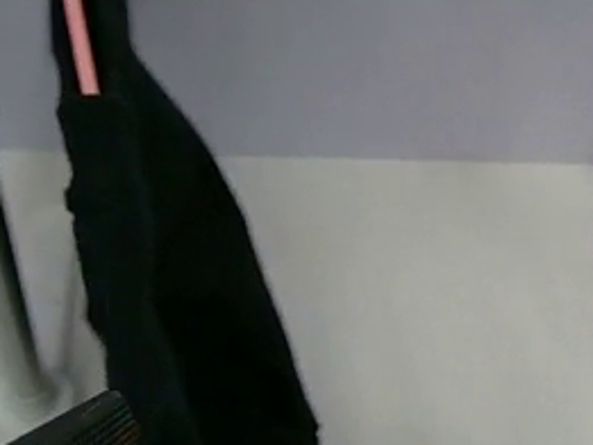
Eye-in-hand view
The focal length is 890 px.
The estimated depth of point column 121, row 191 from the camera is 277 millimeters.
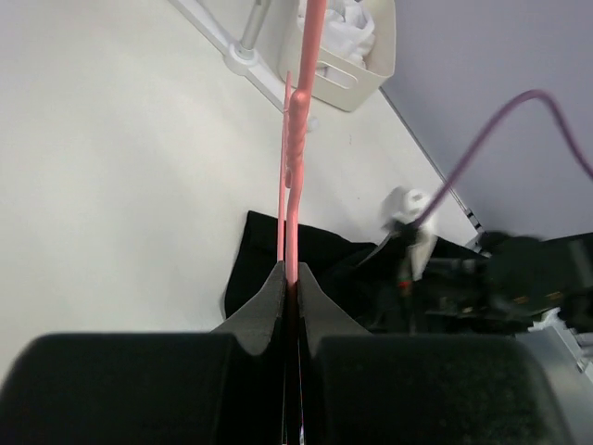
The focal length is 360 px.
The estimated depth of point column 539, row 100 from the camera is 676 millimeters.
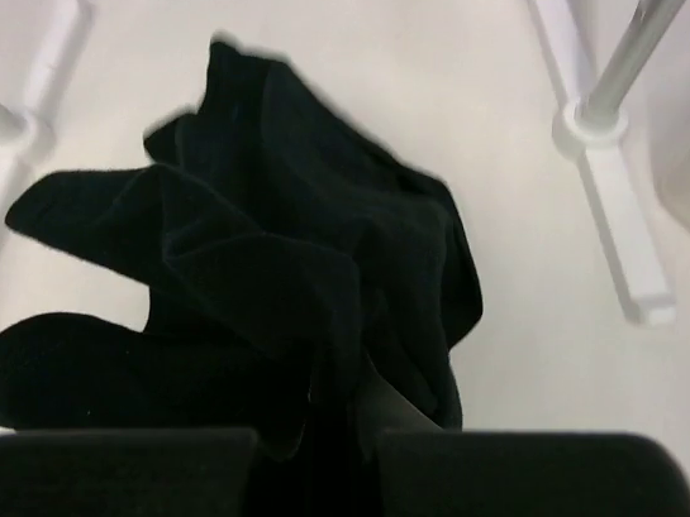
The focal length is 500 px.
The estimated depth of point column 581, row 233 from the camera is 424 millimeters.
